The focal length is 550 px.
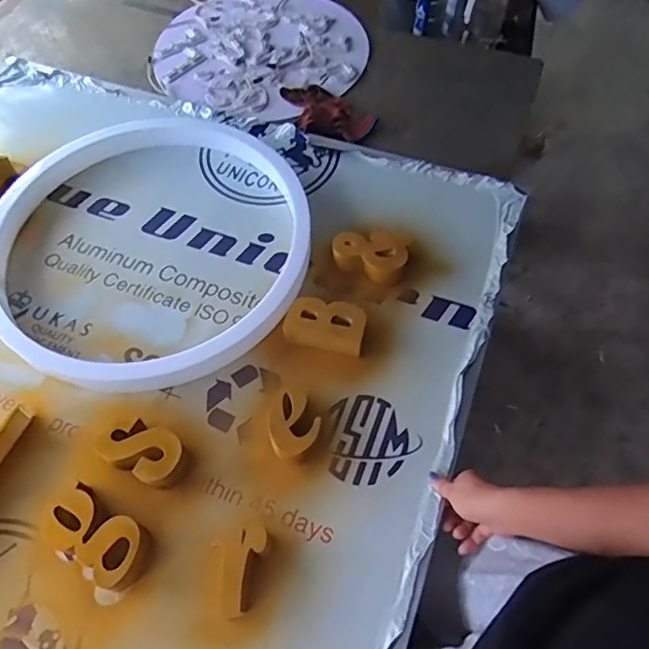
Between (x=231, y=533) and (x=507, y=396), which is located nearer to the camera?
(x=231, y=533)

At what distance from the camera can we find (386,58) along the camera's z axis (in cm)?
121.0

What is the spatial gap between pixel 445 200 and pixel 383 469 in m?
0.516

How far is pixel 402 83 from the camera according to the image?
44.29 inches

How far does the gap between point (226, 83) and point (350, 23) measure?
35.4 cm

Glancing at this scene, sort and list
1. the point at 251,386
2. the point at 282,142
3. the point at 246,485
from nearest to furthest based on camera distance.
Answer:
the point at 246,485
the point at 251,386
the point at 282,142

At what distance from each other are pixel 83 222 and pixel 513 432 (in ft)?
4.051

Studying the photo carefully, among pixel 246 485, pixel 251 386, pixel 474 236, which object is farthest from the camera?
pixel 474 236

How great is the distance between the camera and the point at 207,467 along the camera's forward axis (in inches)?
27.54

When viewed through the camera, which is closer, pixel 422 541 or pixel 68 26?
pixel 422 541

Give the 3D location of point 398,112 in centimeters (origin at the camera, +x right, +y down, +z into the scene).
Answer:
(14.9, -43.0, 110.7)

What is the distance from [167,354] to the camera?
796 millimetres

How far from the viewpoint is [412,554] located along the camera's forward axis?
0.638 m

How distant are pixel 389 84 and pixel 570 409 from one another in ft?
3.385

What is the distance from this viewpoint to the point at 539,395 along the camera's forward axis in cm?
158.0

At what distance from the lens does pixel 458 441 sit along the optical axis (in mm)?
699

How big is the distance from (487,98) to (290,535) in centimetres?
93.5

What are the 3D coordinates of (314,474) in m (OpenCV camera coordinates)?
(-0.013, 0.190, 0.693)

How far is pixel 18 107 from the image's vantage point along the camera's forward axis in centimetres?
108.7

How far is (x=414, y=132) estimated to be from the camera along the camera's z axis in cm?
111.5

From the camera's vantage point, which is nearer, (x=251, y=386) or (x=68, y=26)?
(x=251, y=386)

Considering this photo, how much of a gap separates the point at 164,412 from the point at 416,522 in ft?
1.172

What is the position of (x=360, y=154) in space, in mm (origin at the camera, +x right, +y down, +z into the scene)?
(65, -311, 1005)
